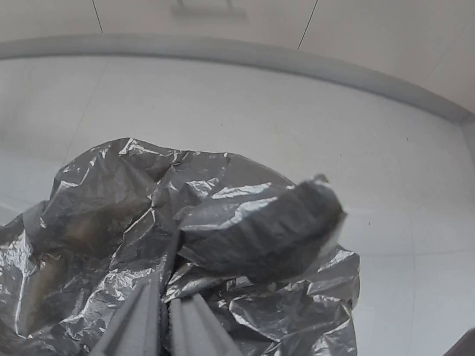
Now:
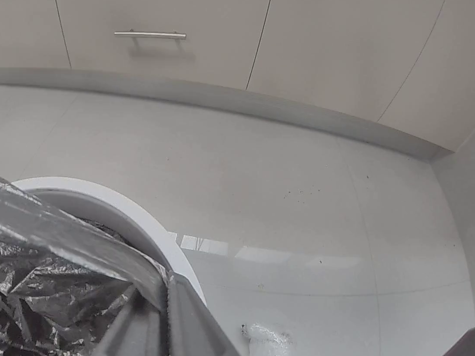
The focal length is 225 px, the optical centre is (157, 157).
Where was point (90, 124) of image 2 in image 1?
[131, 92]
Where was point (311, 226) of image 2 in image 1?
[360, 190]
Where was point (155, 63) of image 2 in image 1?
[201, 22]
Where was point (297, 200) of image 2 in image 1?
[347, 164]
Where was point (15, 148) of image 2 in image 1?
[53, 127]
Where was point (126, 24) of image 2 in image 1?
out of view
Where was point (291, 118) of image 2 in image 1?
[335, 76]
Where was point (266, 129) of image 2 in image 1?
[312, 88]
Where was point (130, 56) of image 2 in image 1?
[172, 16]
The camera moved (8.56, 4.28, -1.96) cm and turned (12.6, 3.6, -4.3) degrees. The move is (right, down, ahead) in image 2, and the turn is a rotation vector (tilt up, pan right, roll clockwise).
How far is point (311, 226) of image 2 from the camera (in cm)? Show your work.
Same point in image 1: (360, 190)
Lens distortion: too large to triangulate
Depth ≈ 39.7 cm
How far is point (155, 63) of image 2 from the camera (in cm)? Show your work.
Same point in image 1: (201, 22)
Lens distortion: too large to triangulate
Depth ≈ 50.3 cm
